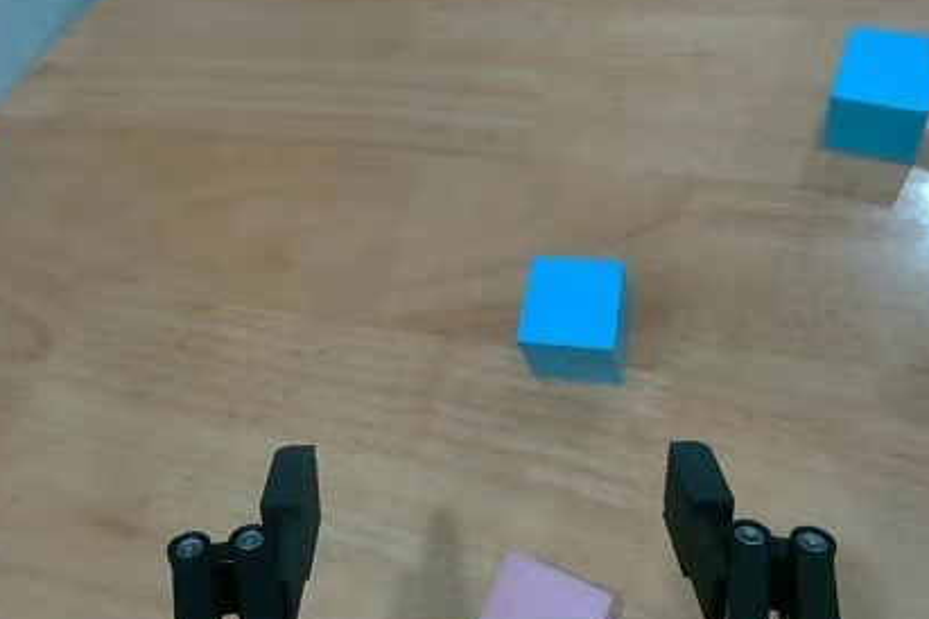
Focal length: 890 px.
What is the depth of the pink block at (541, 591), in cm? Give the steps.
True size ≈ 3.0 cm
Opposite edges: (491, 591), (604, 591)
Size in the image = 604 - 491 = 113 px
Depth = focal length * true size / size in the image = 890 * 3.0 / 113 = 23.6 cm
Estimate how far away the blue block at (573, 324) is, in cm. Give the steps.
True size ≈ 4.0 cm
Opposite edges: (571, 379), (576, 257)
Size in the image = sqrt((576 - 571)^2 + (379 - 257)^2) = 122 px
Depth = focal length * true size / size in the image = 890 * 4.0 / 122 = 29.2 cm
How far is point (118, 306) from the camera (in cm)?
36.4
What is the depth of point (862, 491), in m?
0.255
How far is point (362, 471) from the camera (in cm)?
30.0
